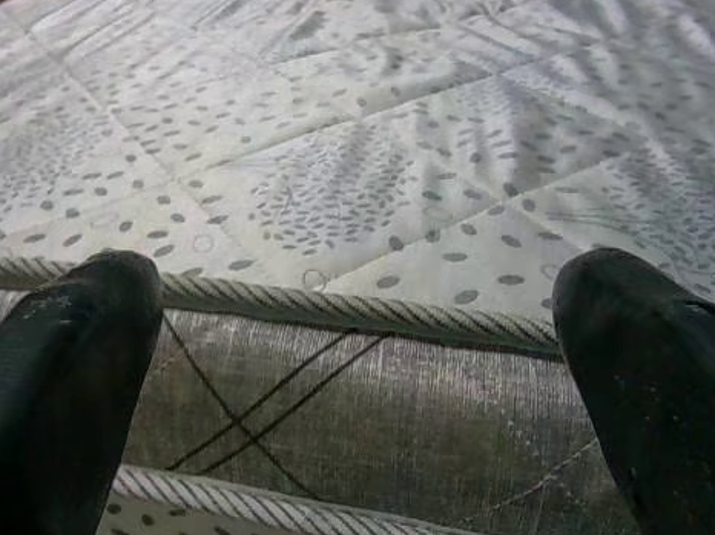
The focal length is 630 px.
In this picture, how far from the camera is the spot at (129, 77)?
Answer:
The spot at (129, 77) has a depth from the camera of 37.9 cm.
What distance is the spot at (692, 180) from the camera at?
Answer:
The distance between the lens and the spot at (692, 180) is 27.1 cm.
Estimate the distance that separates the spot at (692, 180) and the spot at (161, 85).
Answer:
The vector from the spot at (692, 180) to the spot at (161, 85) has a length of 28.9 cm.
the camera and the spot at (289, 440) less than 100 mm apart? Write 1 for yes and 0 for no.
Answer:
0
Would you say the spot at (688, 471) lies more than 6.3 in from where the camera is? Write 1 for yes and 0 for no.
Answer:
0
